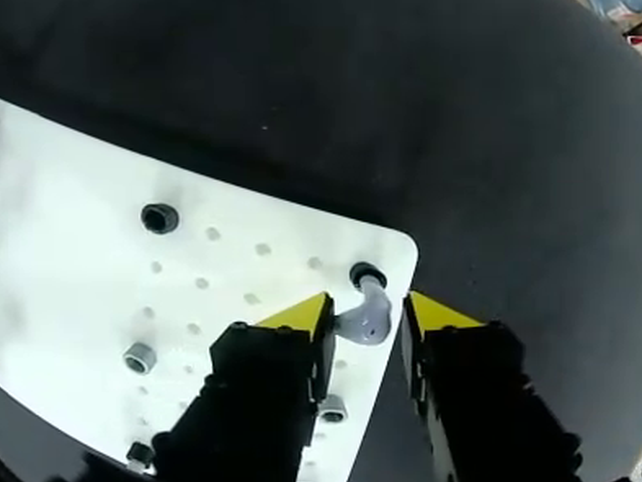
(1) Pixel column 626, row 35: more than 10 inches from the lens or not? (yes/no)
Solution: Yes
(2) How far back from the lens is pixel column 392, row 159 (inches)? Number only.
Solution: 5.3
(3) what is distance between pixel column 392, row 159 and pixel column 626, row 35
Measure in inches. Number only.
Solution: 65.5
(4) what is distance of pixel column 240, row 245 to the camera
Measure in inches. Number only.
Solution: 5.0
(5) What's the z-distance of pixel column 115, row 185 from the camera (inches)? Number only.
Solution: 4.7
(6) What's the distance to pixel column 141, row 394 from the camera position (inches)? Number only.
Solution: 5.1
(7) Camera-to-pixel column 169, row 234 range (inches)? Number only.
Solution: 4.9
(8) Depth of pixel column 422, row 136 from the viewer (inches)? Number only.
Solution: 5.3
